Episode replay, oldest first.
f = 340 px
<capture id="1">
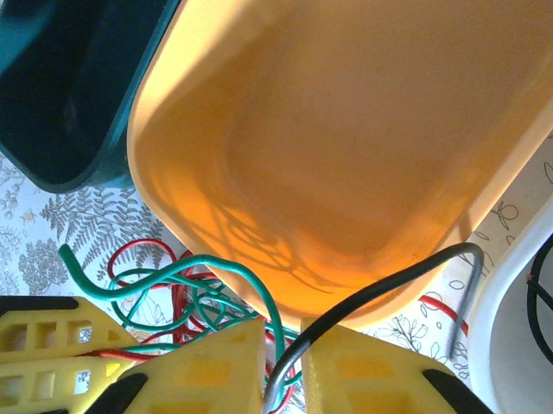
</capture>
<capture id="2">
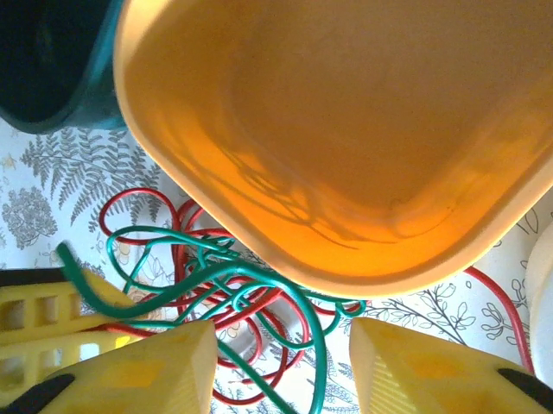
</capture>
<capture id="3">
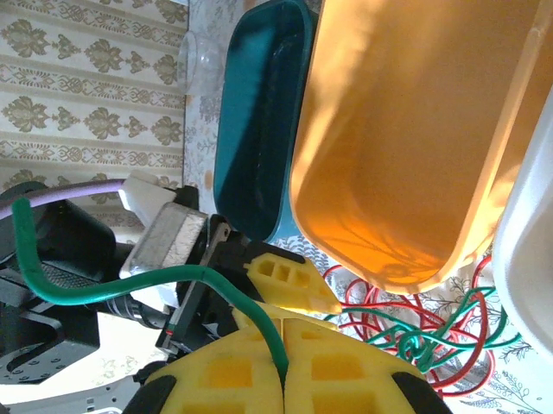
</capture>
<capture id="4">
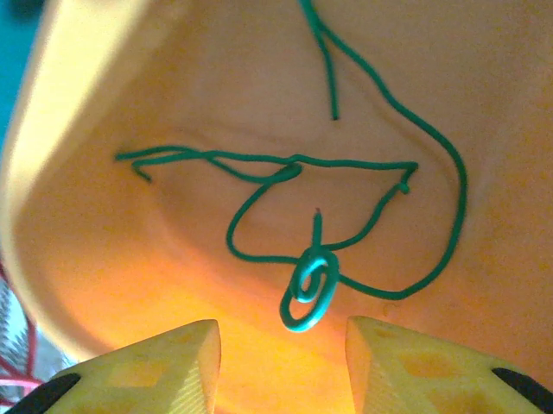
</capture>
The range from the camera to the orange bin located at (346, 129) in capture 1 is 19 centimetres.
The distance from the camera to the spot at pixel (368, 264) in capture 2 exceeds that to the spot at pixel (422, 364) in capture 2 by 5 centimetres.
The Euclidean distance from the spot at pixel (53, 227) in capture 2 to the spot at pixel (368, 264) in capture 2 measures 26 centimetres.
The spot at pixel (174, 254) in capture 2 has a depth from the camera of 22 centimetres.
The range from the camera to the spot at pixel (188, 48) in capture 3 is 45 centimetres.
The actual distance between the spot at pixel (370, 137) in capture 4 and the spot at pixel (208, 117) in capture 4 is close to 7 centimetres.
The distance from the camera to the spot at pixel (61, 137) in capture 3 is 68 centimetres.
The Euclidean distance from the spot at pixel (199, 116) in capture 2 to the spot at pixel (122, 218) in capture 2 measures 11 centimetres.
